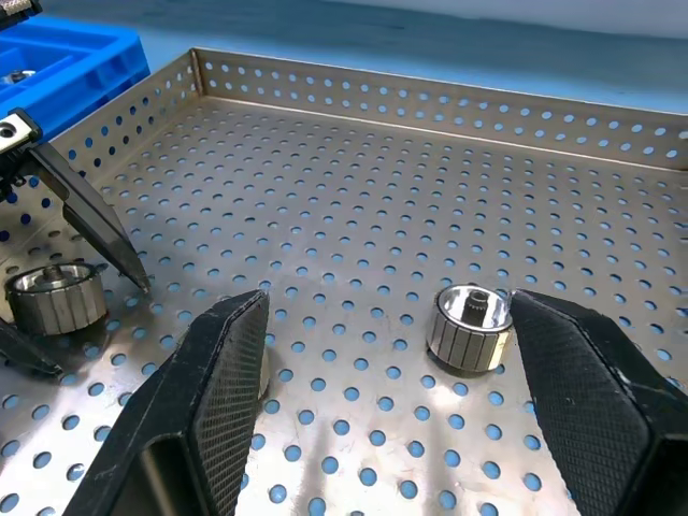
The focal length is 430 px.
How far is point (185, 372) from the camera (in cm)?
6.6
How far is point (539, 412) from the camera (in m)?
0.088
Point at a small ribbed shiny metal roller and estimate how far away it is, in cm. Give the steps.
Position in the image: (469, 335)
Opposite edges: (461, 368), (481, 287)
Apparent size = sqrt((481 - 461)^2 + (368 - 287)^2) = 83 px
True size ≈ 3.7 cm
Depth = focal length * true size / apparent size = 430 * 3.7 / 83 = 19.2 cm
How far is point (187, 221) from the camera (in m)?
0.257
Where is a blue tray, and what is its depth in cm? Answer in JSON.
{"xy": [84, 63], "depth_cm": 28.6}
